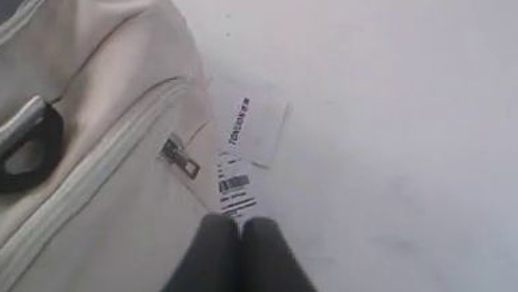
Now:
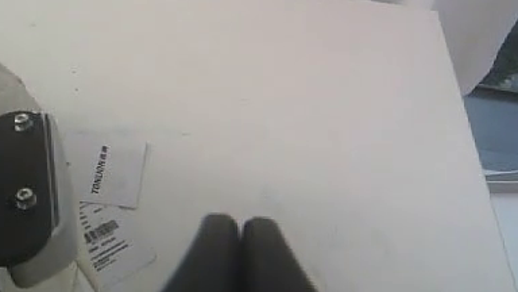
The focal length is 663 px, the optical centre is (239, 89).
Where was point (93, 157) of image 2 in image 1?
[235, 107]
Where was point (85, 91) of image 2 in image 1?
[236, 38]
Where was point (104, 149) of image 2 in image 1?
[246, 101]
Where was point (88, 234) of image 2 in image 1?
[221, 183]
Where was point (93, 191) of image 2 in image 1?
[231, 141]
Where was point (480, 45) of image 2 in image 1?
out of view
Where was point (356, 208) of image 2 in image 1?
[490, 220]
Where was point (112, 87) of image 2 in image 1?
[262, 39]
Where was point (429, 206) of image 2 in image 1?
out of view
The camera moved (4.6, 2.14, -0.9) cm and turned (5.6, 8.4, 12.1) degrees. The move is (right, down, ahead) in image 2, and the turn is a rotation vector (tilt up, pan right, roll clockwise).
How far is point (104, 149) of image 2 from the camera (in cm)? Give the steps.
Same point in image 1: (246, 101)
Lens distortion: small
Corrected for the turn = (246, 101) rotated by (-5.6, -8.4, -12.1) degrees = (158, 175)
Shift in x = 158 - 104 = 54 px
Pixels from centre = 158 - 239 = -81 px
Depth = (focal length · move right - pixels from centre · move ahead) / shift = (663 · 4.6 - (-81) · (-0.9)) / 54 = (3049.8 - 72.9) / 54 = 2976.9 / 54 = 55.1 cm
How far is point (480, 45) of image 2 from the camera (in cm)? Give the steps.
Same point in image 1: out of view, so can't triangulate
Depth by eye ≈ 88.3 cm
